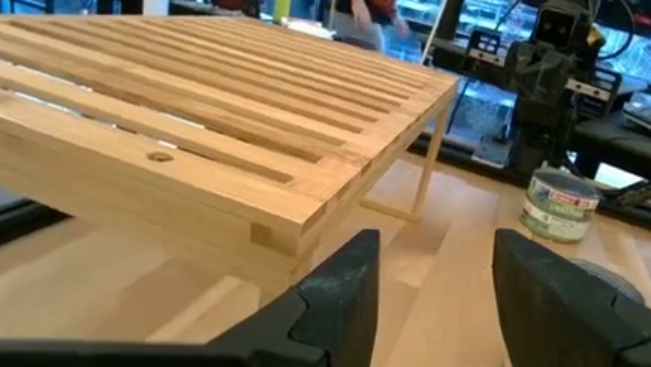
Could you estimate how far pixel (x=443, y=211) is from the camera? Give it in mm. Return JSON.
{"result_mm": 574}

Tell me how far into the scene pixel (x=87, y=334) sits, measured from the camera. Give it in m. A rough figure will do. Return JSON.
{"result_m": 0.31}

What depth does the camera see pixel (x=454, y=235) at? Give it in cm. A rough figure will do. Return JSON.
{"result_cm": 52}

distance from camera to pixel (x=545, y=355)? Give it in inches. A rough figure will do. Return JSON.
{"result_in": 3}

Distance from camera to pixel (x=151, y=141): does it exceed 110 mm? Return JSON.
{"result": true}

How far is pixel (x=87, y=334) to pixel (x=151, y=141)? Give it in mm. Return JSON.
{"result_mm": 192}

